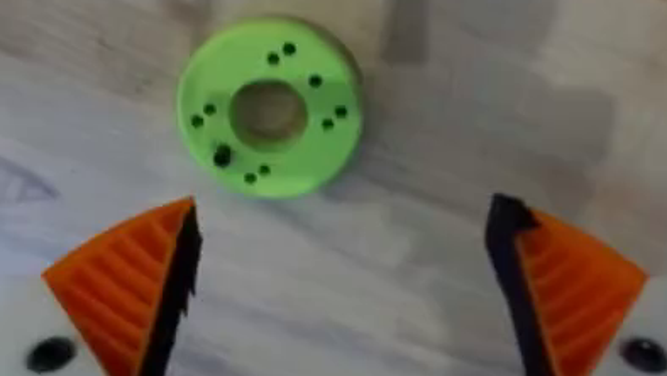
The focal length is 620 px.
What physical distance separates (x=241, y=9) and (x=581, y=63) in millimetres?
163

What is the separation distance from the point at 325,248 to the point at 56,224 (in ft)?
0.493

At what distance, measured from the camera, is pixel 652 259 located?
34.0cm

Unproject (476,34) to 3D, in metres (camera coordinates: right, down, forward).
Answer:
(0.067, -0.072, 0.292)

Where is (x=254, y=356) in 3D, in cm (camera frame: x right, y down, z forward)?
(-4.8, 10.3, 37.9)

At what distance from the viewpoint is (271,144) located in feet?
1.004

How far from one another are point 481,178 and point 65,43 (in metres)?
0.218

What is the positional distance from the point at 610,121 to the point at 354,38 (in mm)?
133

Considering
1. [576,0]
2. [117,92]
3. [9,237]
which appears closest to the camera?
[576,0]

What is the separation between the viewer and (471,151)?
1.038 feet

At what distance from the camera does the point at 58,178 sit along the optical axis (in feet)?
1.089

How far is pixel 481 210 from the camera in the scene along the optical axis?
1.086 feet

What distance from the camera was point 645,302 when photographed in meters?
0.164

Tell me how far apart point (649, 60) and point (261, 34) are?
0.183m

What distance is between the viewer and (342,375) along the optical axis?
38.2cm

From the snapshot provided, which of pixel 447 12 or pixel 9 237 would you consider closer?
pixel 447 12

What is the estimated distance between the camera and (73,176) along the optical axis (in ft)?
1.086

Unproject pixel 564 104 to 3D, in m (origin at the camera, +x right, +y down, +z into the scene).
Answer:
(0.113, -0.041, 0.304)

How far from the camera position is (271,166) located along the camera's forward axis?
0.304 meters

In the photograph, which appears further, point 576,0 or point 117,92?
point 117,92

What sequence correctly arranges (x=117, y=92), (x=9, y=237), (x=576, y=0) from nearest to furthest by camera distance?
1. (x=576, y=0)
2. (x=117, y=92)
3. (x=9, y=237)

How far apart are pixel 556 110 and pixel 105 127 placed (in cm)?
22.7

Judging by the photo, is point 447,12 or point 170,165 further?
point 170,165
